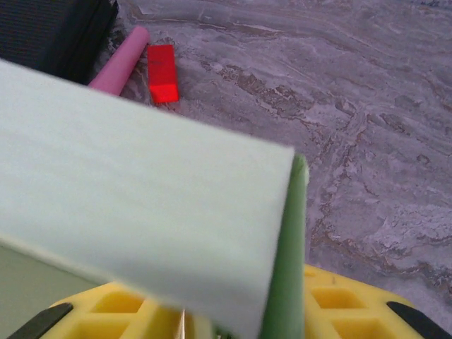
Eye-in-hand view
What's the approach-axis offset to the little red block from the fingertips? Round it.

Roughly 25 cm.

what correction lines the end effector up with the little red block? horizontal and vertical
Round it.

Left: 7 cm and up: 4 cm.

